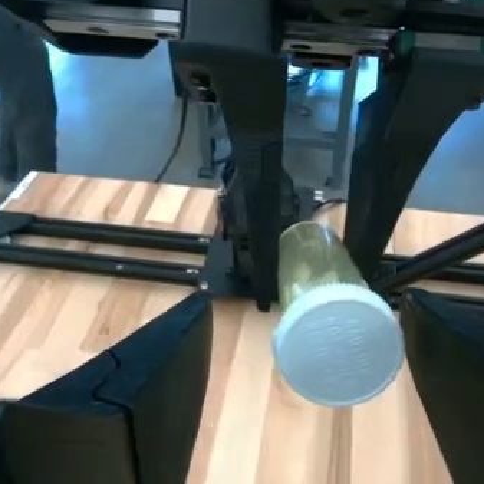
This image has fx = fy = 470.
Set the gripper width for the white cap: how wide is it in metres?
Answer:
0.027
